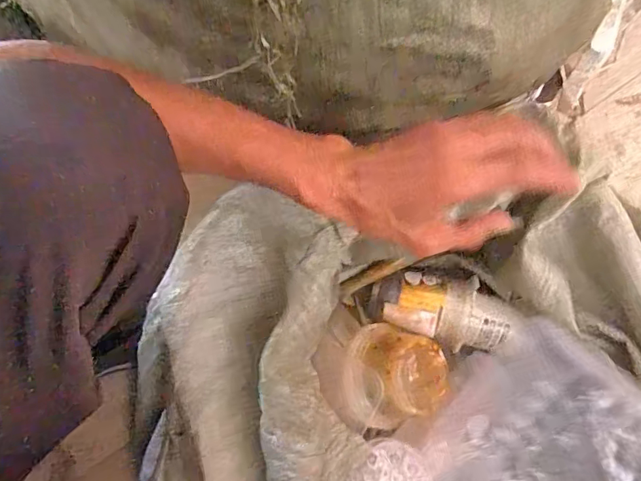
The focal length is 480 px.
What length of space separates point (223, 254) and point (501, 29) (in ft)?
1.017

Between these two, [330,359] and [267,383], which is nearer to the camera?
[267,383]

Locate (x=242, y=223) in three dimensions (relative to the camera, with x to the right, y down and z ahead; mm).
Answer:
(-77, -17, 471)

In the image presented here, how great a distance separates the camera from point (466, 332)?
1.755ft

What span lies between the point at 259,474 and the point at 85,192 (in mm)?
293

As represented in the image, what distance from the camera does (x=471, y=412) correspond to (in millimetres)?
494

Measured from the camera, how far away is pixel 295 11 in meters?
0.314

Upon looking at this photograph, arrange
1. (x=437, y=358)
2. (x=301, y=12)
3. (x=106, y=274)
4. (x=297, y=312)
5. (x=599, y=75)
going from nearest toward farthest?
(x=301, y=12), (x=106, y=274), (x=297, y=312), (x=437, y=358), (x=599, y=75)

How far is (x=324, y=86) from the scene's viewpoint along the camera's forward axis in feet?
1.307

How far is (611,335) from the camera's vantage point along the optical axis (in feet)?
1.483

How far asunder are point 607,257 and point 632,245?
24 millimetres

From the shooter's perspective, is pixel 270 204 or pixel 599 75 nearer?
pixel 270 204

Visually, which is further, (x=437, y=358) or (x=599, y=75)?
(x=599, y=75)

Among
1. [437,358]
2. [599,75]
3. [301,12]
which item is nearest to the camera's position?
[301,12]

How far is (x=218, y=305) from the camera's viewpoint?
47.1cm

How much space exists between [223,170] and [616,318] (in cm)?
39.0

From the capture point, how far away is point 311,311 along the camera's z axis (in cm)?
45.6

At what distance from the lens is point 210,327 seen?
467mm

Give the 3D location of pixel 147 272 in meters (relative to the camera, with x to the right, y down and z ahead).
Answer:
(-0.132, 0.024, 0.363)

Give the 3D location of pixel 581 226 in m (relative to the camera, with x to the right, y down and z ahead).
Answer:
(0.263, -0.014, 0.482)

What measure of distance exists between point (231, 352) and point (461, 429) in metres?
0.246

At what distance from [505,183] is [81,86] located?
0.251 m

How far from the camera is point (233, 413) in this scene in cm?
45.6
